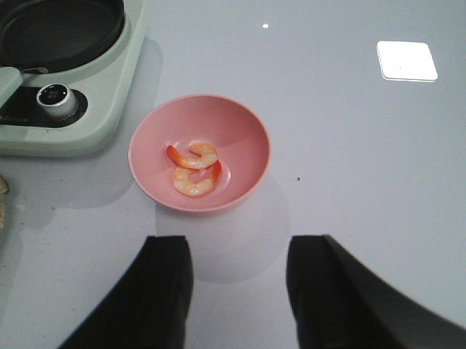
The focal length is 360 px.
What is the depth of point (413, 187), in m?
0.38
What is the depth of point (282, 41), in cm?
51.2
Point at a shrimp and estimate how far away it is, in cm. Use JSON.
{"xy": [185, 185], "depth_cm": 36.9}
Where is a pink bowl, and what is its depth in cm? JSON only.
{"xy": [217, 120], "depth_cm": 38.4}
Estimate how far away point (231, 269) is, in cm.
33.7
